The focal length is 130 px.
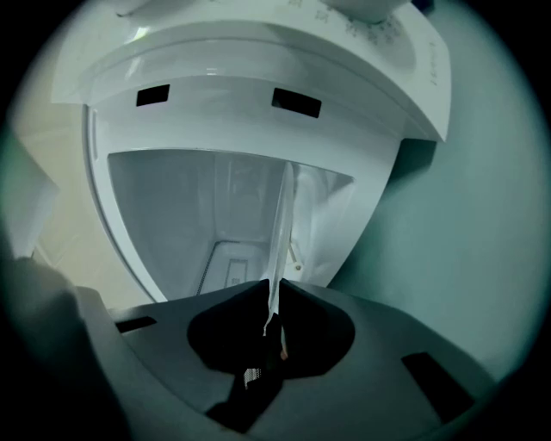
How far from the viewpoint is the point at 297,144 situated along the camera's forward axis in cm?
6.2

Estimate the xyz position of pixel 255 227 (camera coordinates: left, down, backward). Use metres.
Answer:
(0.065, 0.034, -0.399)

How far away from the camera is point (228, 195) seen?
0.337m

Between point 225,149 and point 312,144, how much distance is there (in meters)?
0.045

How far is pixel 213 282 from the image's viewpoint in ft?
0.905

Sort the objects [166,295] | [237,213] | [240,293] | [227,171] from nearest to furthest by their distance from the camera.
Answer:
[240,293]
[166,295]
[227,171]
[237,213]

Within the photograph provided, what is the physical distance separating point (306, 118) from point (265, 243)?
390 mm

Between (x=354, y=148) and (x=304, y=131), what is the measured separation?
3.2 centimetres

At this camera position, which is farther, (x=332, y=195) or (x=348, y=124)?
(x=332, y=195)

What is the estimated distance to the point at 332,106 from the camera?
0.170ft

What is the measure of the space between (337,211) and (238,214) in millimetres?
320

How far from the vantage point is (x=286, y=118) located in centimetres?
5.4

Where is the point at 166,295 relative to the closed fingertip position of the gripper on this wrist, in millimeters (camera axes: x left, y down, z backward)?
(139, 52, -20)

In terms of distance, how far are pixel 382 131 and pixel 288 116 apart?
0.199ft

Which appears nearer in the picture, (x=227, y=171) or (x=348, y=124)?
(x=348, y=124)

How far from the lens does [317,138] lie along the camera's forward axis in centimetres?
6.1

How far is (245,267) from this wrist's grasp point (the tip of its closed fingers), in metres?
0.278

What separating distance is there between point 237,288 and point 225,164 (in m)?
0.294

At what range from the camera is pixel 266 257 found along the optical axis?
373mm

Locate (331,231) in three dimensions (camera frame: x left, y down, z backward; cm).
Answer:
(-4.3, 1.1, -9.8)

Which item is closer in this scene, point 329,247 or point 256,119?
point 256,119

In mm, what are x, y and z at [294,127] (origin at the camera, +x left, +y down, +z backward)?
(-9, -45, -57)

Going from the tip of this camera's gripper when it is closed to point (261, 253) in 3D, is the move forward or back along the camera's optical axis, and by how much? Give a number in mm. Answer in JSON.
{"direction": "forward", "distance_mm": 284}

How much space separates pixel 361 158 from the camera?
0.068 m

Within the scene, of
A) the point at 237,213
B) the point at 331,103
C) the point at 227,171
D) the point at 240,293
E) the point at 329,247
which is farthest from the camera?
the point at 237,213

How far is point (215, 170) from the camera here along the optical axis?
29.7cm

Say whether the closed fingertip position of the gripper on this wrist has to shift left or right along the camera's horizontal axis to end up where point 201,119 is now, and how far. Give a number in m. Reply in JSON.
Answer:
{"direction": "left", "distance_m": 0.029}
